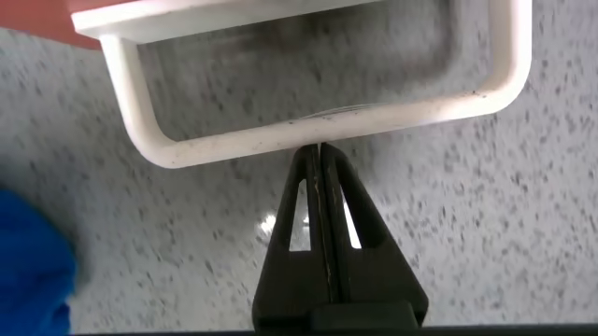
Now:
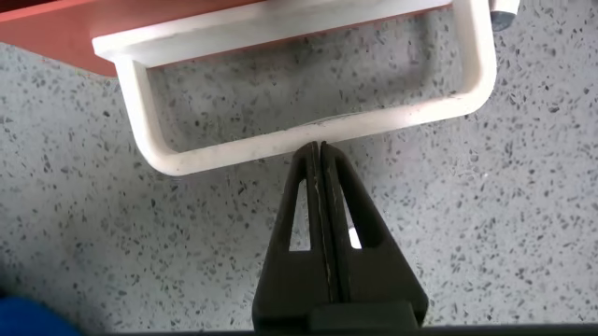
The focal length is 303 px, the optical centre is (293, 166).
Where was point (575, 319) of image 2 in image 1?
[565, 229]
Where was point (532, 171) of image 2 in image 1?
[546, 62]
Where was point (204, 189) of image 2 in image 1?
[173, 61]
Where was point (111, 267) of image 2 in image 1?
[72, 147]
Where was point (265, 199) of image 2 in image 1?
[243, 77]
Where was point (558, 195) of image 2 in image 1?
[571, 92]
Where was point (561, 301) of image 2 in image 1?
[555, 209]
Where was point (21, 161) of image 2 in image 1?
out of view
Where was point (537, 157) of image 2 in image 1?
[555, 45]
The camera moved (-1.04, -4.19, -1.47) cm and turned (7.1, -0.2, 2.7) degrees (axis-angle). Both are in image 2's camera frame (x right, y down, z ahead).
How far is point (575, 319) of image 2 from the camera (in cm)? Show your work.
In image 1: (565, 229)
Lens distortion: small
Without the rotation = (565, 229) rotated by (-7.1, 0.2, -2.7) degrees = (579, 256)
Disparity in y = 256 - 319 = -63 px
Pixels from centre = 256 - 166 = 90 px
Depth = (focal length * move down - pixels from centre * move ahead) / disparity = (303 * (-4.19) - 90 * (-1.47)) / (-63) = (-1269.57 - (-132.3)) / (-63) = -1137.27 / (-63) = 18.1 cm
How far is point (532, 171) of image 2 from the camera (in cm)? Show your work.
In image 1: (546, 62)
Lens distortion: small
Without the rotation = (546, 62) rotated by (-7.1, 0.2, -2.7) degrees = (535, 91)
Disparity in y = 91 - 171 = -80 px
Pixels from centre = 91 - 166 = -75 px
Depth = (focal length * move down - pixels from centre * move ahead) / disparity = (303 * (-4.19) - (-75) * (-1.47)) / (-80) = (-1269.57 - 110.25) / (-80) = -1379.82 / (-80) = 17.2 cm
